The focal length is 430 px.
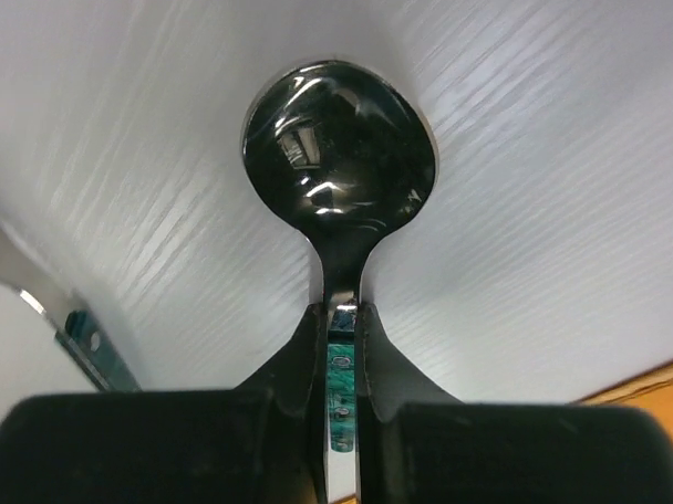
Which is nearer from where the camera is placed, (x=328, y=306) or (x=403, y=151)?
(x=403, y=151)

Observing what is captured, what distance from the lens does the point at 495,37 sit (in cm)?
8.3

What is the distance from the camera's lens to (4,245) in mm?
131

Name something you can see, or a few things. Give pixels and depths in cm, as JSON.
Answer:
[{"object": "spoon", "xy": [340, 142], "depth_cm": 9.6}, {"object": "green handle", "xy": [78, 329], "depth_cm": 14.6}]

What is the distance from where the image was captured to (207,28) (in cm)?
8.4

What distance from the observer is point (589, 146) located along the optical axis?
98mm

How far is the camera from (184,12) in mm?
82

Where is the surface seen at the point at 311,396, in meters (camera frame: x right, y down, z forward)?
(-0.004, 0.024, 0.072)

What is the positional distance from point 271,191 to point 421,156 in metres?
0.04

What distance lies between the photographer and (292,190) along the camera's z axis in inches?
4.11

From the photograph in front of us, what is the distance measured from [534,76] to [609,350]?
0.12 meters

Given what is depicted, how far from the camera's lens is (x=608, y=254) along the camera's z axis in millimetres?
123

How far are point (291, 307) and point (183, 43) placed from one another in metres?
0.09

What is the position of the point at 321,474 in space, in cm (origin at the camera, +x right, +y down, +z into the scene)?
(-0.2, 3.0, 5.7)

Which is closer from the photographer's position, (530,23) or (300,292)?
(530,23)

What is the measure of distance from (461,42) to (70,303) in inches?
5.67

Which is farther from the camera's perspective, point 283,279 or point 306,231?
point 283,279

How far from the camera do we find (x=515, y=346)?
15.9 centimetres
